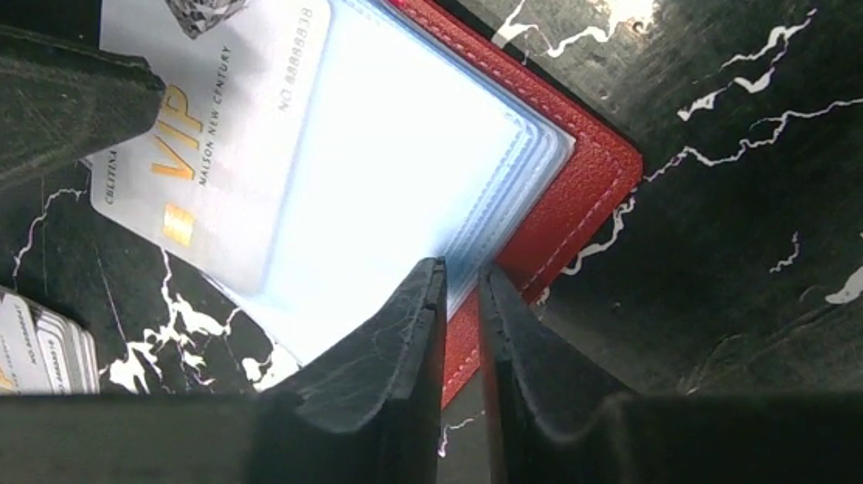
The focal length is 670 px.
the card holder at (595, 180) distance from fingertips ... 0.038 m
